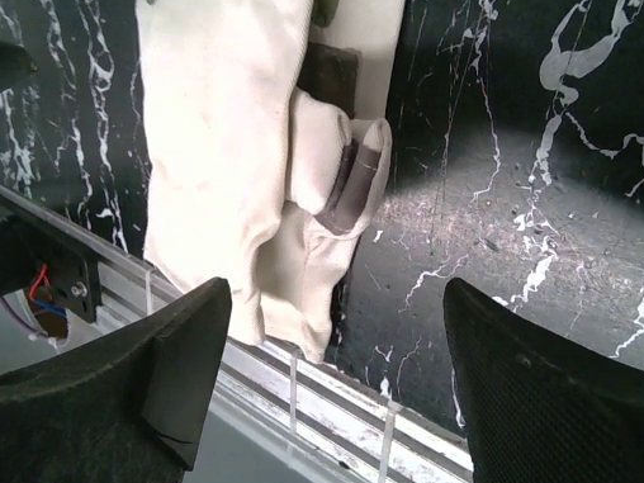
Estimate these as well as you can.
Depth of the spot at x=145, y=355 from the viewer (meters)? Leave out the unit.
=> 0.090
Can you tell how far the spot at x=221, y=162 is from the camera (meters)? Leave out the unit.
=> 0.254
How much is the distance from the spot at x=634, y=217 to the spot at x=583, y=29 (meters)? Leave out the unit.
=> 0.067
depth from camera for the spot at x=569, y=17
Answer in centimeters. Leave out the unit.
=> 16.0
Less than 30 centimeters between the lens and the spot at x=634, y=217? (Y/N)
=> Y
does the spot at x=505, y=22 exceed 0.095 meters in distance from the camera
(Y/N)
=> Y
